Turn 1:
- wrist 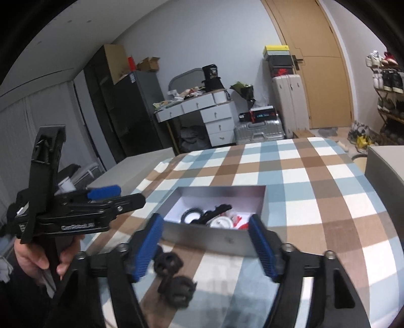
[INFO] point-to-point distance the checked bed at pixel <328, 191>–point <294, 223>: 0.11 meters
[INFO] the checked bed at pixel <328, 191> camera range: 0.25 meters
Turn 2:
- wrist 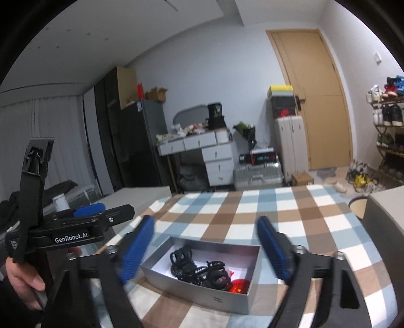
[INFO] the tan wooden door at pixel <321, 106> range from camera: 1.52 meters
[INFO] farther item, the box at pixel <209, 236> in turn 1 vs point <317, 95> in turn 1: point <317, 95> in turn 1
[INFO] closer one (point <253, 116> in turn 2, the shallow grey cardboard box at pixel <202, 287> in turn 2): the shallow grey cardboard box at pixel <202, 287> in turn 2
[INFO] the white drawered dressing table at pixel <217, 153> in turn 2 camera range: 1.74 meters
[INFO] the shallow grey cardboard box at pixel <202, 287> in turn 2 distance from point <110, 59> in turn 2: 3.09 meters
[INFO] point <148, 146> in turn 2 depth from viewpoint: 1.99 meters
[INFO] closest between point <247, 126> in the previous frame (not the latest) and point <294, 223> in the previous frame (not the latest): point <294, 223> in the previous frame (not the latest)
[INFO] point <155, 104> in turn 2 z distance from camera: 2.12 meters
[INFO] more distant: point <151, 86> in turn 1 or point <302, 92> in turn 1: point <151, 86> in turn 1
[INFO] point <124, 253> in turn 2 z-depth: 0.08 meters
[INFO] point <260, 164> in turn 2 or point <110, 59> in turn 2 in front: point <260, 164> in turn 2
